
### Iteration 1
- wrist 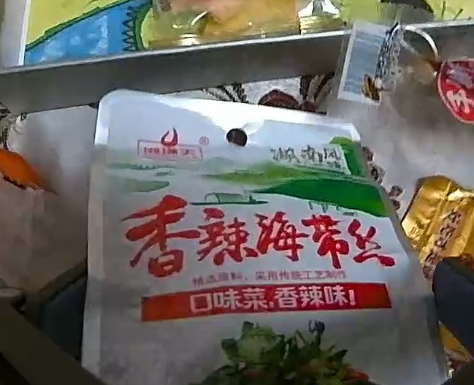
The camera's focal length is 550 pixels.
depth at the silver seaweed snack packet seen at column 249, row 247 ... 150 millimeters
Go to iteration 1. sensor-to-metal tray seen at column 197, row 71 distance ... 205 millimeters
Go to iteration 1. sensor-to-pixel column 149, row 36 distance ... 231 millimeters

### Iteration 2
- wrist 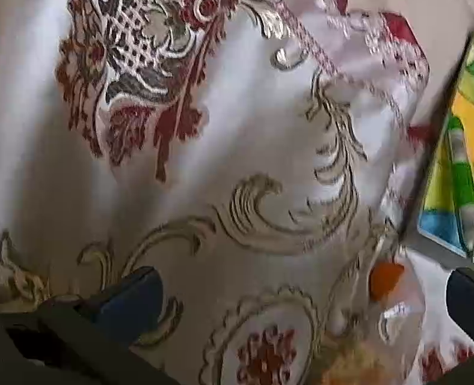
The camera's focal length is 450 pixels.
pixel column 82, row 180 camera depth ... 187 millimeters
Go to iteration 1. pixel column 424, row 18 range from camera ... 226 millimeters
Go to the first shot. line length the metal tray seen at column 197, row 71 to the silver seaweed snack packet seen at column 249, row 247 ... 85 millimeters

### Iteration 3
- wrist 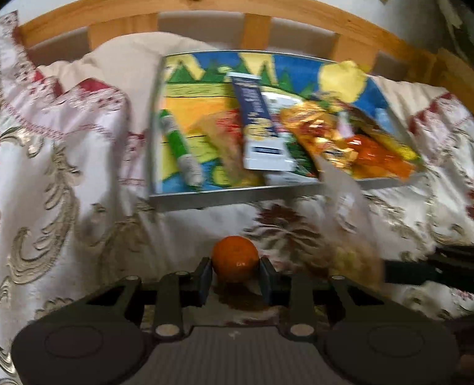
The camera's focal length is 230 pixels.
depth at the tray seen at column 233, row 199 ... 211 millimeters
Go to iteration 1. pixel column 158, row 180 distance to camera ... 162 millimeters
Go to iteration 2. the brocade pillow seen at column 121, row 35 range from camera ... 207 millimeters

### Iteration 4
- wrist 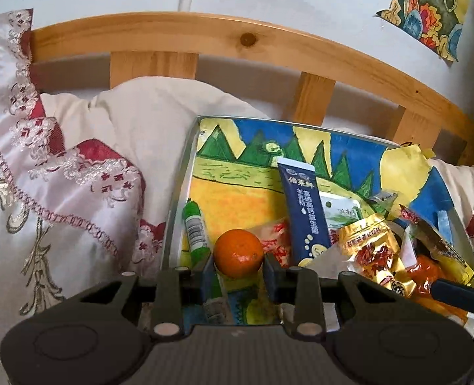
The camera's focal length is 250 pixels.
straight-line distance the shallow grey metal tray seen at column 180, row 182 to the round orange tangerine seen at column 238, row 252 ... 112 millimeters
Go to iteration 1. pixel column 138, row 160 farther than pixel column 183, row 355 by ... 39 millimeters

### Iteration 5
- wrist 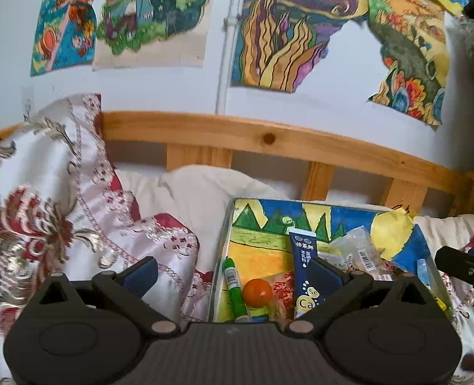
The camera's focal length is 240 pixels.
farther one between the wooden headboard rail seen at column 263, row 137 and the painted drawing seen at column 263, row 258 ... the wooden headboard rail
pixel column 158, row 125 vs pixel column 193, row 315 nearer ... pixel column 193, row 315
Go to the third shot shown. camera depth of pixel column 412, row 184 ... 255 millimeters
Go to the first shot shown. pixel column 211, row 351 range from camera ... 128 millimeters
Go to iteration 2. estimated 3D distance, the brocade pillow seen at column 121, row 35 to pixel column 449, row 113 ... 262 millimeters
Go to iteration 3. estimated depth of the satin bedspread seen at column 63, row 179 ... 145 millimeters
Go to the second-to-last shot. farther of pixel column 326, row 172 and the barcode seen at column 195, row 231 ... pixel column 326, row 172
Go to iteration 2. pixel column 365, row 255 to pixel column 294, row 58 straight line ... 148 millimeters
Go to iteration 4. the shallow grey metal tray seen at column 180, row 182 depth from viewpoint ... 227 millimeters
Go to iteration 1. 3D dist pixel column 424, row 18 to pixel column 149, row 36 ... 124 millimeters
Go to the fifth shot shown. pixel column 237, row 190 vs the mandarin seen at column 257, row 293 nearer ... the mandarin seen at column 257, row 293
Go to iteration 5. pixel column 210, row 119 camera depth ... 380 millimeters
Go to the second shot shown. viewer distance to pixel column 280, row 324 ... 210 millimeters
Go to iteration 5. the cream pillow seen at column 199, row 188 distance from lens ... 371 millimeters
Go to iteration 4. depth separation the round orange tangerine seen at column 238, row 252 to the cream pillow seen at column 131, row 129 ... 87 millimeters
